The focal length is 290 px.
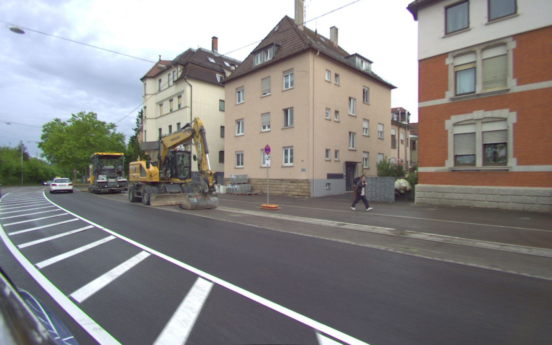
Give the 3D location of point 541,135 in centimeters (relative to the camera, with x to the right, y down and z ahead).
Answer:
(1052, -135, 1118)

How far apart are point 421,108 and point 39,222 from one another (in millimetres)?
17346

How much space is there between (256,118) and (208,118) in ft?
41.7

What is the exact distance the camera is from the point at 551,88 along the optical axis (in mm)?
10977

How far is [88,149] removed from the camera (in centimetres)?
5400

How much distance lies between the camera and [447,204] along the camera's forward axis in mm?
13371

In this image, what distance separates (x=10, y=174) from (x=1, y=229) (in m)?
71.7

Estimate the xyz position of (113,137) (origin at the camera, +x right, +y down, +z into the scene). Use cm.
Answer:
(-3190, -660, 5800)

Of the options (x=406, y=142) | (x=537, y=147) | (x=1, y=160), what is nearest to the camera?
(x=537, y=147)

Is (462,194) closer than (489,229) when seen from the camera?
No

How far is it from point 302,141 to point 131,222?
1251 cm

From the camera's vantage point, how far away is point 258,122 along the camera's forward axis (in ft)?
76.8

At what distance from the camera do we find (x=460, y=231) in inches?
328

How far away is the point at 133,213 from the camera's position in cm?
1380

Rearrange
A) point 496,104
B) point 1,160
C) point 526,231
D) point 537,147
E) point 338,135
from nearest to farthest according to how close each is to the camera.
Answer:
1. point 526,231
2. point 537,147
3. point 496,104
4. point 338,135
5. point 1,160

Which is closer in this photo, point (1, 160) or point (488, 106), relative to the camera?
point (488, 106)

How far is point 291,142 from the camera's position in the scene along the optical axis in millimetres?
20669

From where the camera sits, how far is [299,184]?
19.9 metres

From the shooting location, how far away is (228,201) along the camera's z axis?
19796mm

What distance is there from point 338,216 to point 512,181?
7.22 metres

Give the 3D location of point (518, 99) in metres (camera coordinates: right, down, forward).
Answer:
(10.03, -2.86, 11.67)

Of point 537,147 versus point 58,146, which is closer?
point 537,147

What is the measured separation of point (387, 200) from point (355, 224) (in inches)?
257
